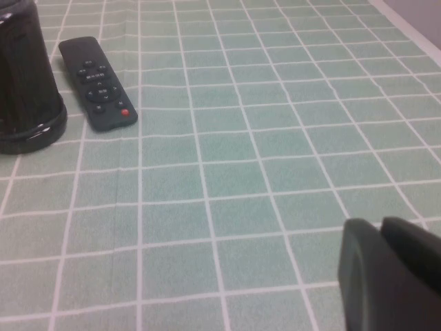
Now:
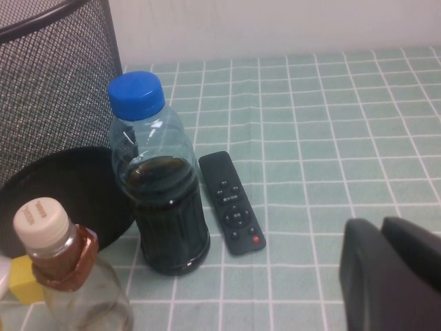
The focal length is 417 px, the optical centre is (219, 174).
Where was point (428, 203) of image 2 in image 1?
[313, 79]
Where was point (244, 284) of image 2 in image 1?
[109, 155]
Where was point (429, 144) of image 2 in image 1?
[314, 36]
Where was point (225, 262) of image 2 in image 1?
[86, 137]
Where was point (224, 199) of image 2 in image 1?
[87, 77]
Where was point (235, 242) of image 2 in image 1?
[99, 115]
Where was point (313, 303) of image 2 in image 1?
[190, 165]
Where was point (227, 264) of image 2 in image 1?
[89, 139]
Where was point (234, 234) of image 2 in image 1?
[98, 107]
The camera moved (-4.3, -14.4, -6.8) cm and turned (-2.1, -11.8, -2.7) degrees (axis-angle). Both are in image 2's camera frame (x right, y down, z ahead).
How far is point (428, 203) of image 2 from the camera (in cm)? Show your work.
In image 1: (313, 79)
Lens distortion: small
With the camera's turn undone = (313, 79) rotated by (2.1, 11.8, 2.7) degrees = (416, 62)
Shift in y = 62 - 203 = -141 px
Pixels from centre = 62 - 174 = -112 px
Depth = (focal length · move down - pixels from centre · move ahead) / shift = (417 · (-14.4) - (-112) · (-6.8)) / (-141) = (-6004.8 - 761.6) / (-141) = -6766.4 / (-141) = 48.0 cm
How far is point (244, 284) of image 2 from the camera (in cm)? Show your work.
In image 1: (109, 155)
Lens distortion: small
With the camera's turn undone = (109, 155) rotated by (2.1, 11.8, 2.7) degrees = (198, 137)
Shift in y = 137 - 284 = -147 px
Pixels from centre = 137 - 174 = -37 px
Depth = (focal length · move down - pixels from centre · move ahead) / shift = (417 · (-14.4) - (-37) · (-6.8)) / (-147) = (-6004.8 - 251.6) / (-147) = -6256.4 / (-147) = 42.6 cm
